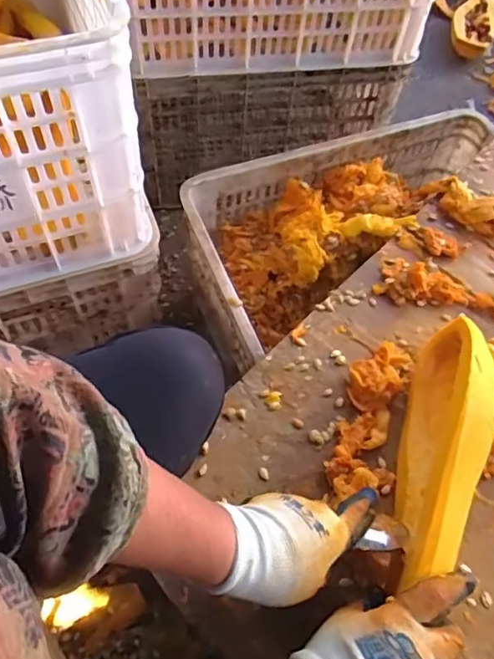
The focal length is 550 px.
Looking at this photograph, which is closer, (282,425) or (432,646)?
(432,646)

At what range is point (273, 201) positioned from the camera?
0.87 m

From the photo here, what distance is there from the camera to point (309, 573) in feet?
1.36

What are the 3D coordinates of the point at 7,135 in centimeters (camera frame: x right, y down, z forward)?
(-22.1, -17.8, 50.9)

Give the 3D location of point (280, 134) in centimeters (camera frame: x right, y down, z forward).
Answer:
(6.1, -35.6, 100.6)

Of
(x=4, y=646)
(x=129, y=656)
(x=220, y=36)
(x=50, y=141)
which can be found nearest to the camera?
(x=4, y=646)

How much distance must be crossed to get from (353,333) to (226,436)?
0.634 ft

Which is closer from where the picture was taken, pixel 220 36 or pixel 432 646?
pixel 432 646

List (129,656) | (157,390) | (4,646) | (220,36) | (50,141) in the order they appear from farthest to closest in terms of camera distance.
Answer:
1. (220,36)
2. (129,656)
3. (50,141)
4. (157,390)
5. (4,646)

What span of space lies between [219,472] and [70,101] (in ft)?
1.24

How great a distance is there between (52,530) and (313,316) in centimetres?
40.7

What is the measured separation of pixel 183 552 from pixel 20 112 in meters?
0.40

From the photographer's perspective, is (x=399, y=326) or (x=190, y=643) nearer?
(x=399, y=326)

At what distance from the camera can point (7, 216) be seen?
58.1 centimetres

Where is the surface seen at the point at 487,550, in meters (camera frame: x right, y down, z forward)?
(0.228, 0.209, 0.517)

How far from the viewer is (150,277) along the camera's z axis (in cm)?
78.8

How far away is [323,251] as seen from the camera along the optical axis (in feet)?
2.49

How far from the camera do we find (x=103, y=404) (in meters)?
0.33

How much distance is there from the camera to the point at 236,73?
88.1cm

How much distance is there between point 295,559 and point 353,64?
77.7 centimetres

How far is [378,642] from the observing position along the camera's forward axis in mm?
390

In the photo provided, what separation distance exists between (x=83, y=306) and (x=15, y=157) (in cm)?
26.4

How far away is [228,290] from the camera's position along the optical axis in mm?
692
